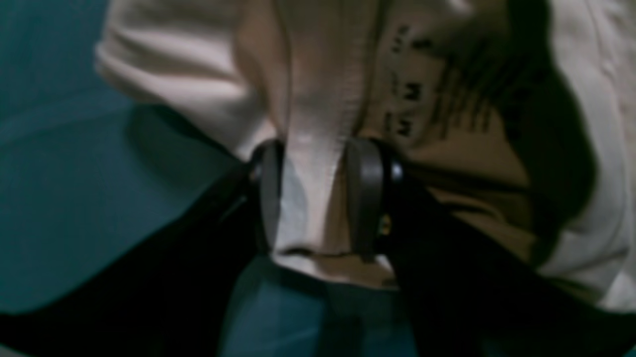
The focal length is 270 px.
Prompt: What's the camera depth reading for the spot at pixel 51,170? Round it.
Response: 13 centimeters

Prompt: If I'm looking through this camera, how far away is the spot at pixel 383,308? Round it.
Response: 13 centimeters

Prompt: Find the real distance, not the image one, between the spot at pixel 383,308 and the spot at pixel 198,134. Round it.
Response: 12 centimeters

Prompt: distance camera the spot at pixel 280,300
Round it.
Response: 13 centimeters

Prompt: Can you tell how far the spot at pixel 50,57 is from the camera? Round it.
Response: 12 centimeters

Prompt: Please report the distance between the lens and the spot at pixel 298,309. Round it.
Response: 13 centimeters

